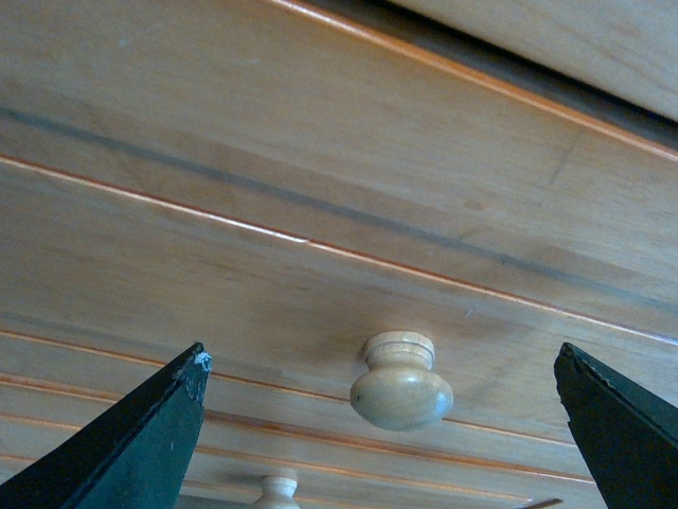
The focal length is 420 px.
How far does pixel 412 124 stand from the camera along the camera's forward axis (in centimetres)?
6.6

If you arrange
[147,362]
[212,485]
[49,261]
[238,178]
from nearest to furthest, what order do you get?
[238,178] < [49,261] < [147,362] < [212,485]

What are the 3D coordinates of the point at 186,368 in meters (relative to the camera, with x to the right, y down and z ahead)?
(-0.032, 0.023, 0.089)

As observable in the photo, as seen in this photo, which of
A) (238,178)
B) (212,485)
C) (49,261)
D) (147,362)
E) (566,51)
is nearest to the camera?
(566,51)

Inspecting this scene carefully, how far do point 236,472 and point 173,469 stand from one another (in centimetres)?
14.7

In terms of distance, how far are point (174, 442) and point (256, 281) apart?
3.7 centimetres

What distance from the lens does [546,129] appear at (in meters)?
0.065

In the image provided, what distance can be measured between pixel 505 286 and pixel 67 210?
3.67 inches

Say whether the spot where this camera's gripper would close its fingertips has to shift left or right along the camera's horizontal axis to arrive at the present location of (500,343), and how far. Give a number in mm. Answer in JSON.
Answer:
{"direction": "right", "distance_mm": 34}

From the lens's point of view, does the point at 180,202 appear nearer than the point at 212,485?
Yes

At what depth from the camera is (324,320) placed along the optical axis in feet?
0.350

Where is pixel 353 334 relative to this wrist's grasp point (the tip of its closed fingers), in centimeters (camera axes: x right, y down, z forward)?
(-0.4, -0.3, 1.1)

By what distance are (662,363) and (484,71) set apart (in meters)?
0.101

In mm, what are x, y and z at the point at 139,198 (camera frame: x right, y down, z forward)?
(-38, -12, 80)

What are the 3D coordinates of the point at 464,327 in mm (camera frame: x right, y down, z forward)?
(31, 17, 106)

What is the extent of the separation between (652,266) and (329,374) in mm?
86

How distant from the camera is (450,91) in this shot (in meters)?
0.061

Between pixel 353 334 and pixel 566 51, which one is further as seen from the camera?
pixel 353 334

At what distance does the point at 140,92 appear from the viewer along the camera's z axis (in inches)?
2.54

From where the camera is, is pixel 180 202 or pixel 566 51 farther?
pixel 180 202

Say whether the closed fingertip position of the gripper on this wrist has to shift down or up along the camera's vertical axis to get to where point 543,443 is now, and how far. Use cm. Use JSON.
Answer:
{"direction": "down", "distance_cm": 4.9}

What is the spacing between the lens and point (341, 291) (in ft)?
0.320

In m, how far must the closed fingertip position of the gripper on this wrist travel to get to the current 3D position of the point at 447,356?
0.028

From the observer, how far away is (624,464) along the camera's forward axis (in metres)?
0.077

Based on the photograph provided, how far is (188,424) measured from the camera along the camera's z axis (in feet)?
0.294

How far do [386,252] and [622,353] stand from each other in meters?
0.074

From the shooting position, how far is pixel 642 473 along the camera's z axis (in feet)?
0.240
